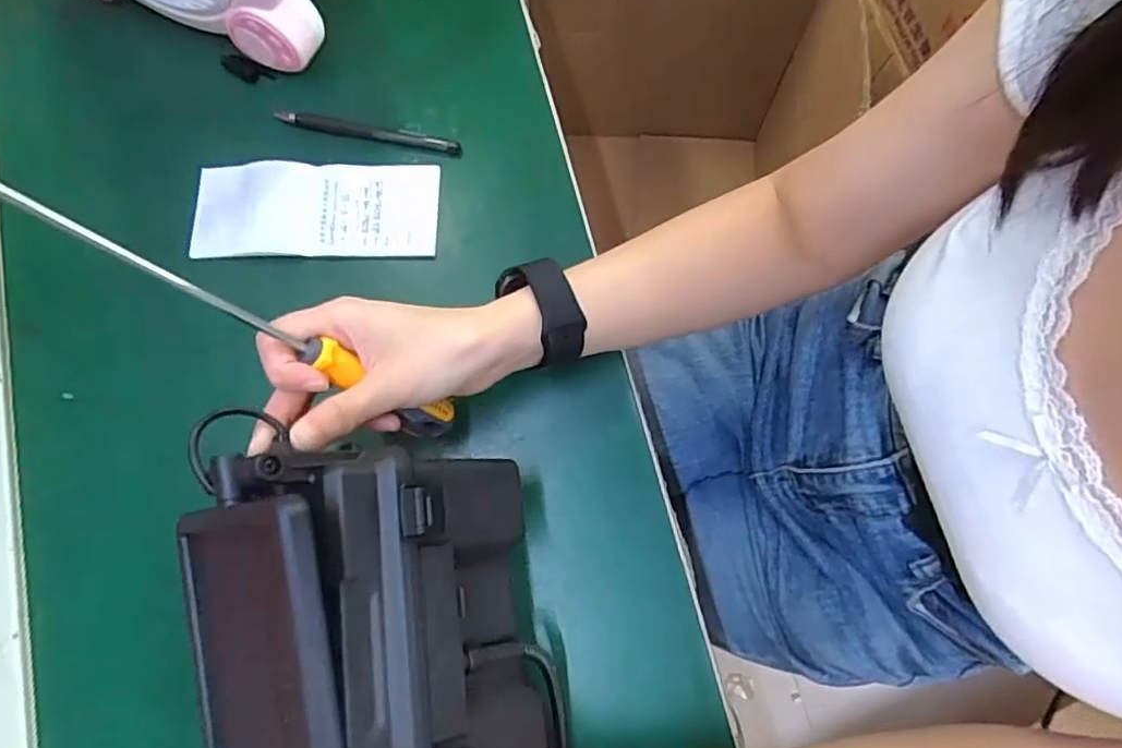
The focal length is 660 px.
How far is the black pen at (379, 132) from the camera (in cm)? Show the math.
Edge pixels: (275, 115), (462, 150)
True size across the line of sight ≈ 13.3 cm
Apparent size = √((462 - 275)² + (150 - 115)²) = 190 px
Distance = focal length × true size / apparent size = 660 × 13.3 / 190 = 46.2 cm
